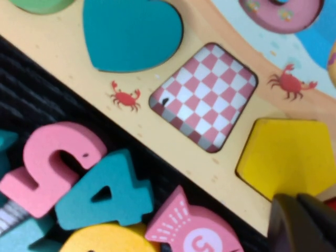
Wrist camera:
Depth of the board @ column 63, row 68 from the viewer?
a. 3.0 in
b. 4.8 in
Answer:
b
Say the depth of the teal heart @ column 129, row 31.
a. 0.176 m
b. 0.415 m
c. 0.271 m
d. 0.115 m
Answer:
d
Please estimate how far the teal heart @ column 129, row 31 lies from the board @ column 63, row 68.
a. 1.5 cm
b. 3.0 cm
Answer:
b
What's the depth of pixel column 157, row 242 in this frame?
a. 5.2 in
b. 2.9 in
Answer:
a
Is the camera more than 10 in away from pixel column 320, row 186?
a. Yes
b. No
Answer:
b
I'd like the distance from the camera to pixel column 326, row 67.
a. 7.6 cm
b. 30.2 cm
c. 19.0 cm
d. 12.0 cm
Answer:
d
